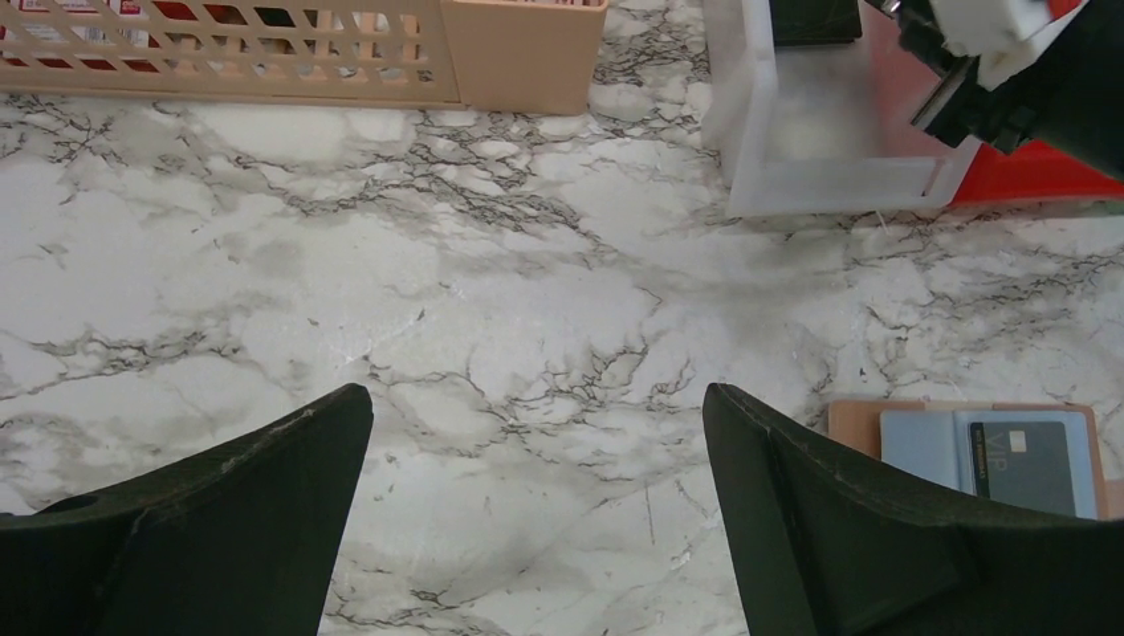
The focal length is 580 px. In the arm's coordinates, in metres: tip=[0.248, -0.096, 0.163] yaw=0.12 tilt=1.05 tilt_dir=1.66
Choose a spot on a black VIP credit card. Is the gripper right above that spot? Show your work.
Black VIP credit card: at (1019, 449)
Going straight down, the gripper lands at: (531, 413)
Offset right in the picture ≈ 0.261 m
Offset up in the picture ≈ -0.019 m
Picture right, in the arm's axes = (cos(yaw), sin(yaw)) = (cos(0.12), sin(0.12)) = (0.993, 0.120)
Picture up, in the arm's axes = (-sin(yaw), cos(yaw)) = (-0.120, 0.993)
Move = offset right · picture right + offset up · picture up = 0.261 · (0.993, 0.120) + (-0.019) · (-0.120, 0.993) = (0.261, 0.012) m
Goal = tip + move = (0.248, -0.096) + (0.261, 0.012) = (0.509, -0.084) m
Length of the move = √(0.261² + 0.012²) = 0.261 m
Lined up (within 0.02 m)? 0.261 ≥ 0.02, so no
